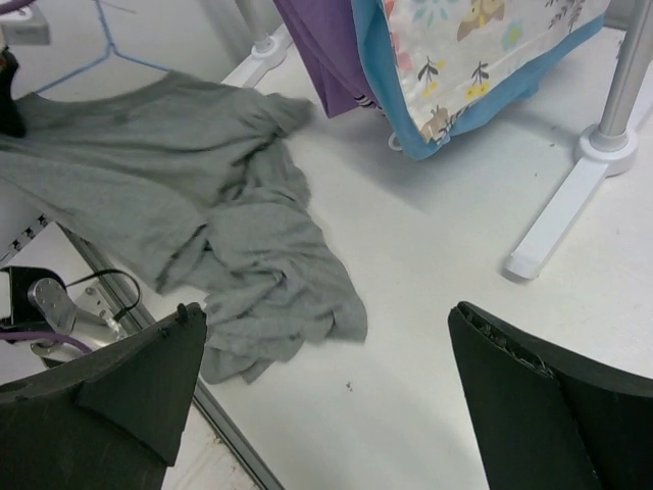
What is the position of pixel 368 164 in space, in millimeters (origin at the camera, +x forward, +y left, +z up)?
(553, -51, 114)

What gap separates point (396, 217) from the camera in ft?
1.64

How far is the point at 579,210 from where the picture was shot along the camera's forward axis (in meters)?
0.42

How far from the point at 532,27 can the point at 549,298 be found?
0.843 ft

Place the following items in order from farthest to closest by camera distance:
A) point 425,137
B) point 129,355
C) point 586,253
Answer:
point 586,253 → point 425,137 → point 129,355

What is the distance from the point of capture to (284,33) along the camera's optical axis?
72.5cm

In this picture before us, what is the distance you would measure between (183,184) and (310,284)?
0.26 meters

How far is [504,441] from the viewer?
0.10m

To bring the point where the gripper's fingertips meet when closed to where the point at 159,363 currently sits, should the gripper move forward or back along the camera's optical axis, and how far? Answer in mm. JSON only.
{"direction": "back", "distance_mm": 42}

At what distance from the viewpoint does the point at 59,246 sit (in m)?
0.67

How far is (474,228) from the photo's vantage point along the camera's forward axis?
1.514ft

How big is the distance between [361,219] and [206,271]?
225 mm

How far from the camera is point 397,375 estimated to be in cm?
41.4

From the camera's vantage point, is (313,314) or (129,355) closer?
(129,355)

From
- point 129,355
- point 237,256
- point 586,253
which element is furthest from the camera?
point 237,256

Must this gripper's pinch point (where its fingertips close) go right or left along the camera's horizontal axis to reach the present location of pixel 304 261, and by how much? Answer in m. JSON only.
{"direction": "left", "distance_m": 0.031}

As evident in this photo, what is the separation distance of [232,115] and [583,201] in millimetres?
491

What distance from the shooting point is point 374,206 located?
518mm

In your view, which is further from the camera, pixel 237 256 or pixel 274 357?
pixel 237 256

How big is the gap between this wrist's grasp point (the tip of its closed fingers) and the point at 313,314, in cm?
31.4

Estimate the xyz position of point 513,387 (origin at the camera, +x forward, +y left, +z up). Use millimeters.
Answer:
(97, -44, -34)

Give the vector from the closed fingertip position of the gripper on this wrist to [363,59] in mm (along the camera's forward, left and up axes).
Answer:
(213, -31, 193)

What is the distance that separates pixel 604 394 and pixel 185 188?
0.59m

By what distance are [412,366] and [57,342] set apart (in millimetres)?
405

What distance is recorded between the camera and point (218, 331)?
0.46m

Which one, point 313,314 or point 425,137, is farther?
point 313,314

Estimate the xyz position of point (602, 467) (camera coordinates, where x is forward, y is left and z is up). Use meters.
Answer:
(0.066, -0.045, -0.036)
